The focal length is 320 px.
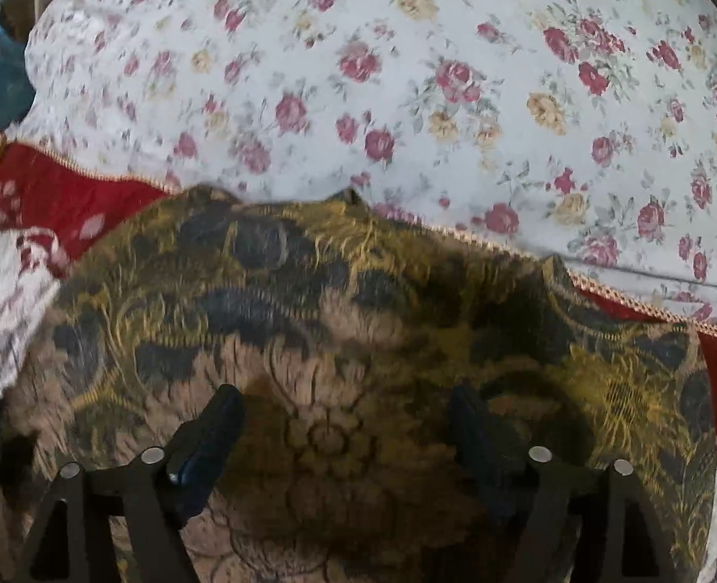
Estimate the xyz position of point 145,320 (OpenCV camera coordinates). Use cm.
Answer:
(-11.0, 1.4, 13.8)

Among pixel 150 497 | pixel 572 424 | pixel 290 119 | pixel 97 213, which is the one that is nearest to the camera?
pixel 150 497

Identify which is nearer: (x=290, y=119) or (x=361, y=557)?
(x=361, y=557)

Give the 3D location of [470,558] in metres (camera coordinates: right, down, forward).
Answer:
(0.044, 0.098, 0.082)

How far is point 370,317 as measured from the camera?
155 millimetres

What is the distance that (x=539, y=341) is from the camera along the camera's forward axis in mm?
154

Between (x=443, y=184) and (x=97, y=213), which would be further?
(x=97, y=213)

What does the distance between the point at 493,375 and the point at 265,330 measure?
11.2 cm

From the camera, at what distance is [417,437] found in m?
0.119

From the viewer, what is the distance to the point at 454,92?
6.38 inches

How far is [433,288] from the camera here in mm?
169

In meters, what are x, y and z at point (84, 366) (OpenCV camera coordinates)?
(-0.145, 0.039, 0.120)

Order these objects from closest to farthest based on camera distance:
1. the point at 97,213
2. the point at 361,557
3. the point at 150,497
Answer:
1. the point at 150,497
2. the point at 361,557
3. the point at 97,213

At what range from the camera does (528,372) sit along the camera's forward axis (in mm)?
142

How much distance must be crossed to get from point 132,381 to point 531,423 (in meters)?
0.190

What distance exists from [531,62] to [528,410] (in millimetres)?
198

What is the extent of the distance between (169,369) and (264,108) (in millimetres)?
188

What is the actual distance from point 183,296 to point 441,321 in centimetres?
13.7

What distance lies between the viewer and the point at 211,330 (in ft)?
0.470

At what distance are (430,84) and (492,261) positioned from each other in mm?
118

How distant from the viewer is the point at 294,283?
6.54 inches

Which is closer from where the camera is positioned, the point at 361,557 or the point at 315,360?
the point at 361,557

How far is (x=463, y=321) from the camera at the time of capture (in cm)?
16.3
